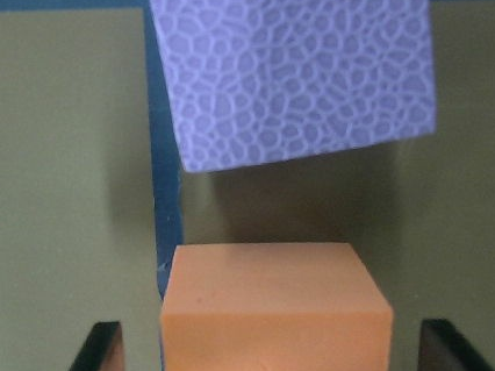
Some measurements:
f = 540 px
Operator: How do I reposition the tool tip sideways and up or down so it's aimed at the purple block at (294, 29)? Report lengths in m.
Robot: right 0.002 m, then up 0.083 m
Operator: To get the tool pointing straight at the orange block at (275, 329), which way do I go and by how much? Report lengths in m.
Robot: right 0.000 m, then up 0.011 m
